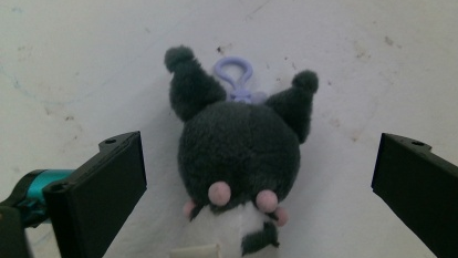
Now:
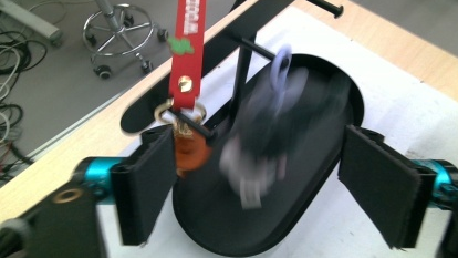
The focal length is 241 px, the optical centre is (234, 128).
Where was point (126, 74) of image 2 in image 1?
out of view
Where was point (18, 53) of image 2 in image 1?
out of view
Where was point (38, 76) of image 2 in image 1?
out of view
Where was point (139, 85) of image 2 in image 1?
out of view
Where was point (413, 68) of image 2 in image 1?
out of view
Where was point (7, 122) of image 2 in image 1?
out of view
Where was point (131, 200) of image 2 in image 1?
on the gripper
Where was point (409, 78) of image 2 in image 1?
out of view
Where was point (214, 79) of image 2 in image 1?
out of view
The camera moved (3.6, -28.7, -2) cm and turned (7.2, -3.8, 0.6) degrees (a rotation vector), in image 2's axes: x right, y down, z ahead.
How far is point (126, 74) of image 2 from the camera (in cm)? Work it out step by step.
Match in image 1: out of view, so can't triangulate
Estimated depth ≈ 115.7 cm
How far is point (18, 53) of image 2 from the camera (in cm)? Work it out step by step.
Match in image 1: out of view, so can't triangulate
Estimated depth ≈ 116.4 cm
